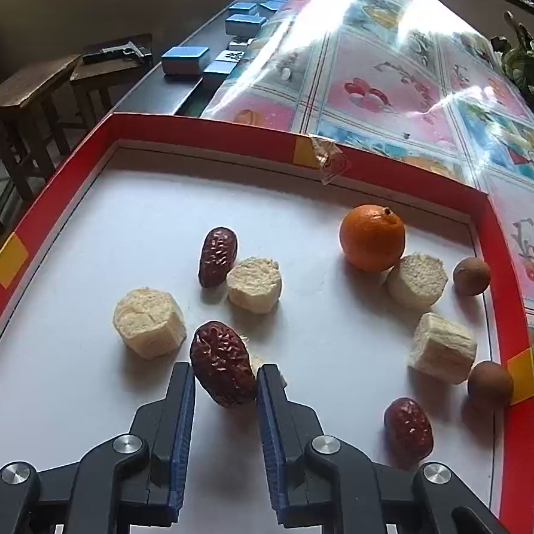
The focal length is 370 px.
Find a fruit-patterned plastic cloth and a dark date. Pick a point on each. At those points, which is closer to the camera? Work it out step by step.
Fruit-patterned plastic cloth: pixel (362, 61), depth ~ 29.4 cm
Dark date: pixel (219, 353), depth ~ 12.2 cm
Depths: 12.2 < 29.4
Closer: dark date
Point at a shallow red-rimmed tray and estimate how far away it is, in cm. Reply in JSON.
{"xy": [33, 356], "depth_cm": 15.8}
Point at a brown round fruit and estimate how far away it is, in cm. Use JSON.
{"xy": [472, 274], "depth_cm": 16.6}
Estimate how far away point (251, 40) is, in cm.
31.5
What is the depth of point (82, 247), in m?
0.19
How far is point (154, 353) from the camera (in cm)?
15.2
